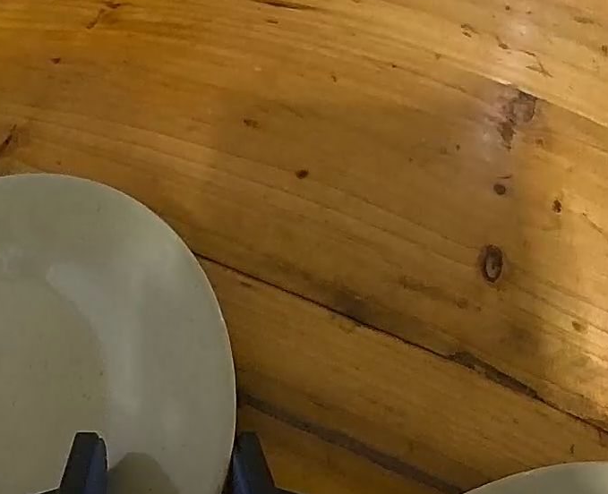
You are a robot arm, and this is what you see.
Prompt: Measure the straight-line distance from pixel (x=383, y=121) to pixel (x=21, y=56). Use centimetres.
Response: 16.1 centimetres

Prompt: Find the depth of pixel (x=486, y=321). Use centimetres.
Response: It's about 14.3 centimetres away.

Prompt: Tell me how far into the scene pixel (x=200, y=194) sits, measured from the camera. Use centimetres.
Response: Roughly 16.8 centimetres from the viewpoint.

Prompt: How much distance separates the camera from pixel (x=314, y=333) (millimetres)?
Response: Around 143 millimetres.

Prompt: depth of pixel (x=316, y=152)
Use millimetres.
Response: Looks like 173 millimetres.

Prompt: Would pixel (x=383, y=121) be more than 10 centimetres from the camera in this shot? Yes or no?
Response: yes

